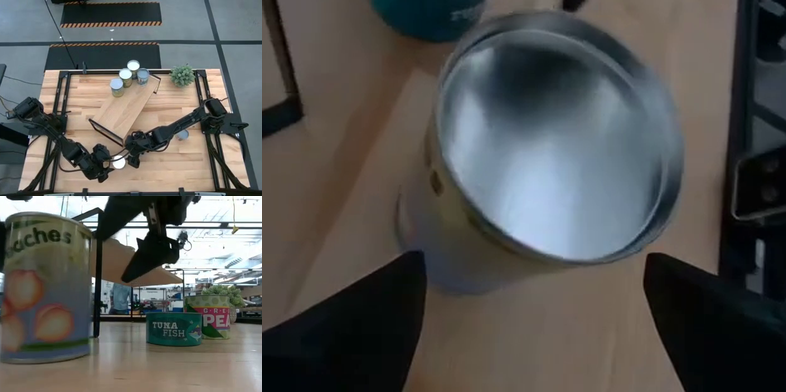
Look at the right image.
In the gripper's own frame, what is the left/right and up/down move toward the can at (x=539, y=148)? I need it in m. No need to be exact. 0.00 meters left and 0.03 meters up in the tool frame.
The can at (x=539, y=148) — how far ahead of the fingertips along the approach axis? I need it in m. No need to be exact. The can at (x=539, y=148): 0.01 meters.
